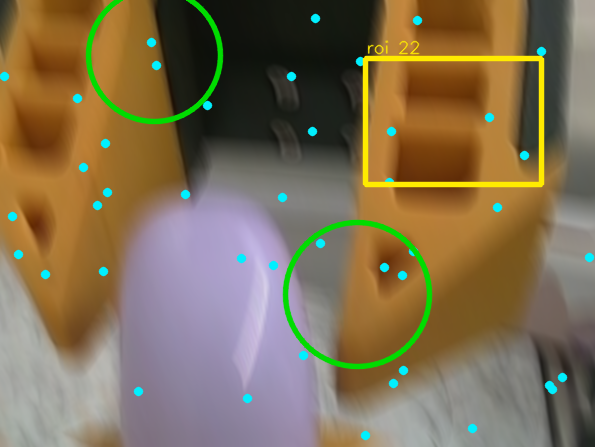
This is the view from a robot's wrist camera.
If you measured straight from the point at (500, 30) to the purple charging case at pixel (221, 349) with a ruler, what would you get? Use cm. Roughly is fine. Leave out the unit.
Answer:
7
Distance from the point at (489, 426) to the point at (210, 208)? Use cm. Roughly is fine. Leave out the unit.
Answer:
56
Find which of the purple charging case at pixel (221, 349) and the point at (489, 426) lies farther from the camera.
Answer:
point at (489, 426)
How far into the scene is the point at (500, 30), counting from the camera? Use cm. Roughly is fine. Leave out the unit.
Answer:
11
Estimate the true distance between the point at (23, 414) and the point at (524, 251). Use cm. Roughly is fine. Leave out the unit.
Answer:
54
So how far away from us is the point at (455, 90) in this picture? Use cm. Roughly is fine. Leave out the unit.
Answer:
11
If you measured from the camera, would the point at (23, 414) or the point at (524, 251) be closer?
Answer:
point at (524, 251)
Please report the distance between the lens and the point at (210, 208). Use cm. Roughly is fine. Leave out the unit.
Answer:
8
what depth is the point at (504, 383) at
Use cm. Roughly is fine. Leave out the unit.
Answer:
65
